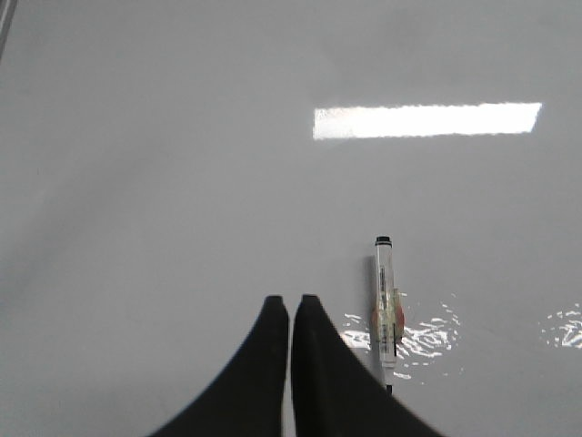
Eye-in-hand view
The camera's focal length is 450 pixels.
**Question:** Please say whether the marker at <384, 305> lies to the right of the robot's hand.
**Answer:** yes

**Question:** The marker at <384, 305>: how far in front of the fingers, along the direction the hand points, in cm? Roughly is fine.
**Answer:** 25

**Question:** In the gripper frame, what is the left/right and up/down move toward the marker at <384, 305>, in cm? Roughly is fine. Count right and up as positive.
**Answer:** (9, -16)

